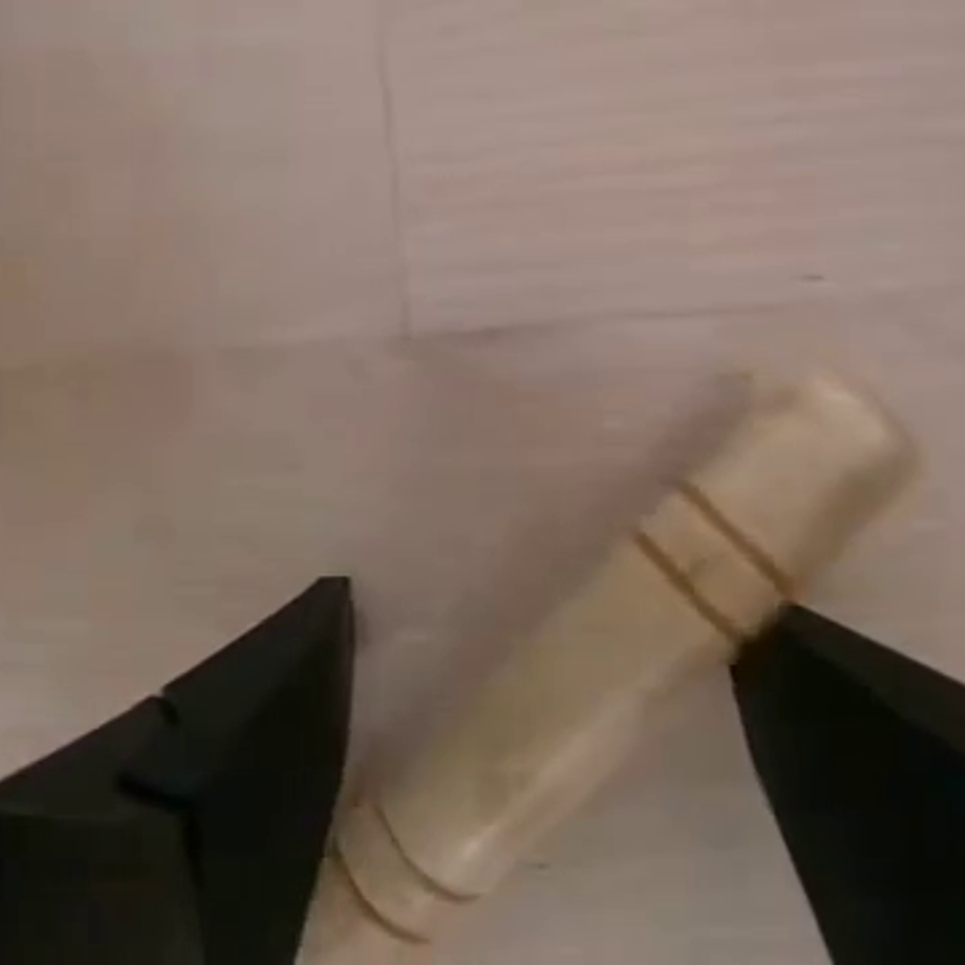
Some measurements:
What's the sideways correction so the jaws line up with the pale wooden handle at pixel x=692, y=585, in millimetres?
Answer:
12 millimetres to the right
